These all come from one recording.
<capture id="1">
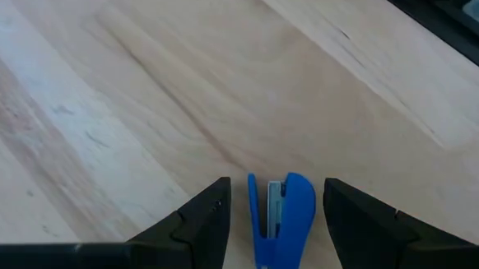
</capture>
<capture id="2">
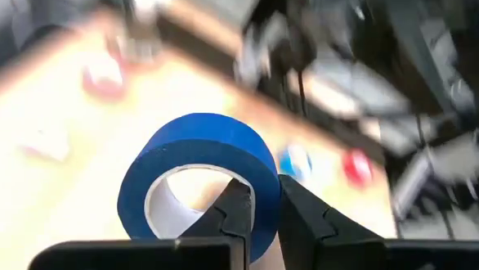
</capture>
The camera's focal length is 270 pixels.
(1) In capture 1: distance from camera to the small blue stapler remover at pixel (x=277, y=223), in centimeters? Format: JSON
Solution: {"result_cm": 9.8}
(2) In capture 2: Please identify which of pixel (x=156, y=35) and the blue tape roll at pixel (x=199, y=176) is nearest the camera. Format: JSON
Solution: {"result": "blue tape roll at pixel (x=199, y=176)"}
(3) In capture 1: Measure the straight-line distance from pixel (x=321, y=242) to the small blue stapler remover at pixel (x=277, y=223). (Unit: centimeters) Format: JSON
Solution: {"result_cm": 2.1}
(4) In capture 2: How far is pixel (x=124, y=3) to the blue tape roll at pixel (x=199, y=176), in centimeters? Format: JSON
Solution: {"result_cm": 37.1}
